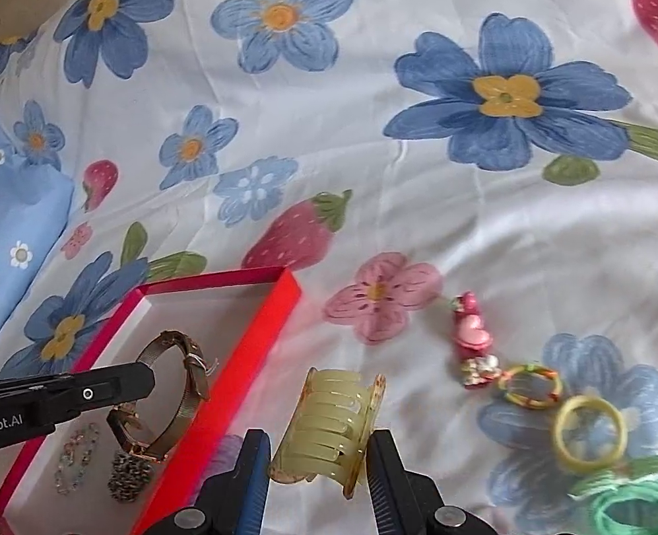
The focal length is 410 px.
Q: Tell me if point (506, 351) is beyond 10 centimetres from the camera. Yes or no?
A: yes
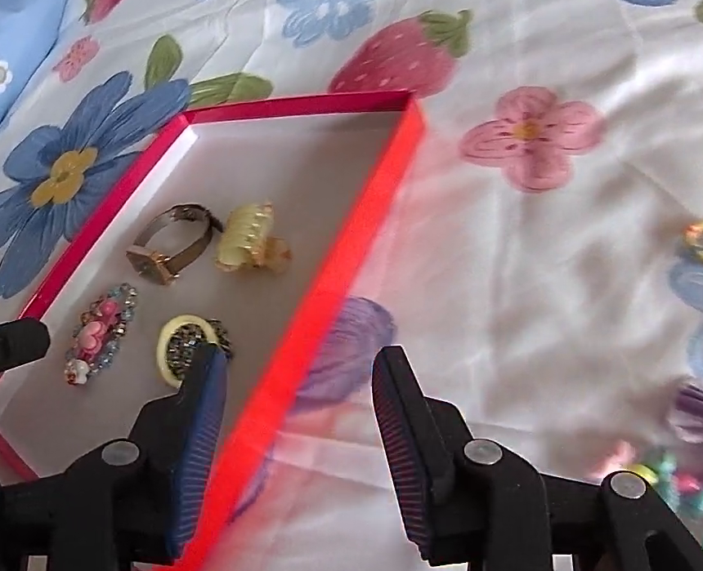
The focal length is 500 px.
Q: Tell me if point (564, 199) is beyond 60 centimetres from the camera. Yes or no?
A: no
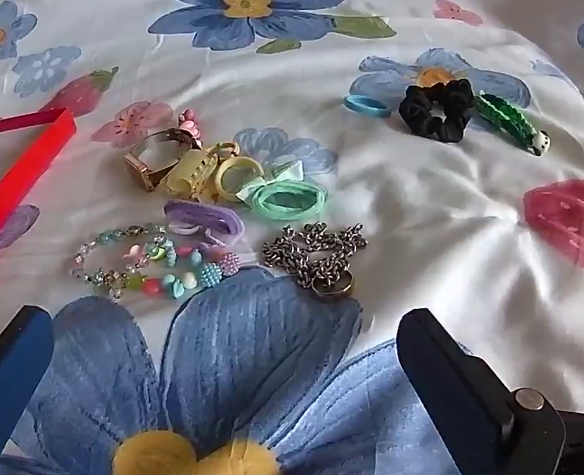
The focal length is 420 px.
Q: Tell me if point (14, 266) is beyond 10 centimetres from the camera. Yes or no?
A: yes
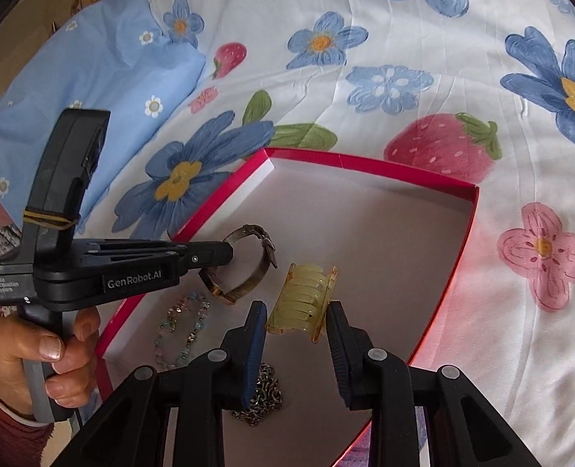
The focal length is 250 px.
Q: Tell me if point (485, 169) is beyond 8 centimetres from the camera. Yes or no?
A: yes
